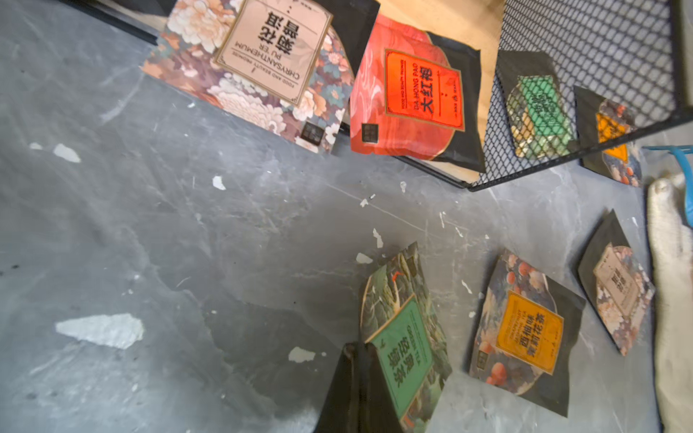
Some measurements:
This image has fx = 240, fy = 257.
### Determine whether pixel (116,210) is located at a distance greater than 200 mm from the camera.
No

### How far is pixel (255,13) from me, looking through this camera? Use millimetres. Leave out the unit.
114

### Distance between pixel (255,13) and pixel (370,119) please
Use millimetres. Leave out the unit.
70

